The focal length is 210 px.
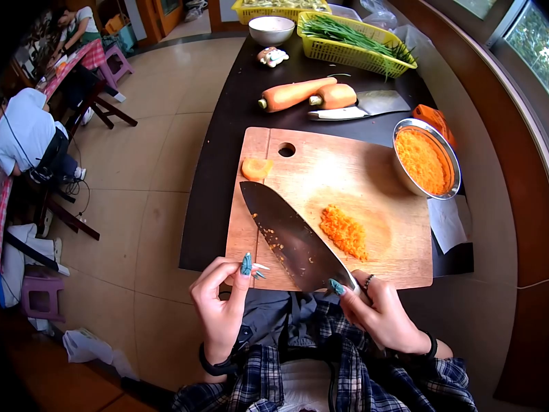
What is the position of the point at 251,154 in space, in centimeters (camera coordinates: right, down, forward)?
(-3.8, -8.5, 33.6)

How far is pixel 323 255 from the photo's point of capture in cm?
24.6

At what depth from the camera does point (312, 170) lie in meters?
0.329

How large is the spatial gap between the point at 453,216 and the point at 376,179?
0.210 m

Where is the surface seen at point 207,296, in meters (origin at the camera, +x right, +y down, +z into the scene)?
(-0.072, 0.094, 0.200)

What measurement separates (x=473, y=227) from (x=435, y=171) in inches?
7.75

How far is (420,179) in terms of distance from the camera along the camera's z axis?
29.1 cm

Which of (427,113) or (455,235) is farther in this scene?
(427,113)

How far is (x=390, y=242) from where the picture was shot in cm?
29.6

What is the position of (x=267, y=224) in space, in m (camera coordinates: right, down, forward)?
(-0.010, 0.025, 0.280)

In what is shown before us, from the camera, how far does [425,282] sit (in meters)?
0.273

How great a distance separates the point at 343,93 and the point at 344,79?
13.7 cm

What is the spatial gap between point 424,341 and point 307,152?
345mm

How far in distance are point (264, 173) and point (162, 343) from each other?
1.217m

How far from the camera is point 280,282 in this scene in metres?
0.275

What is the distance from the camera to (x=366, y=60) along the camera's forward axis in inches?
16.48

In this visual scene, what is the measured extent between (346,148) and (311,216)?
14.3 centimetres

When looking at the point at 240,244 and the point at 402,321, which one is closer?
the point at 402,321

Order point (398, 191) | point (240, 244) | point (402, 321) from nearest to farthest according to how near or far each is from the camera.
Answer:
point (402, 321)
point (240, 244)
point (398, 191)

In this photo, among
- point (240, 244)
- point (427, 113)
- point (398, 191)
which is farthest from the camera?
point (427, 113)

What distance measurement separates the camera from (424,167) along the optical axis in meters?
0.293

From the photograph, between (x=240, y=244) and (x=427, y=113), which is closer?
(x=240, y=244)

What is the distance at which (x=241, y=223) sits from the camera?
0.299 m
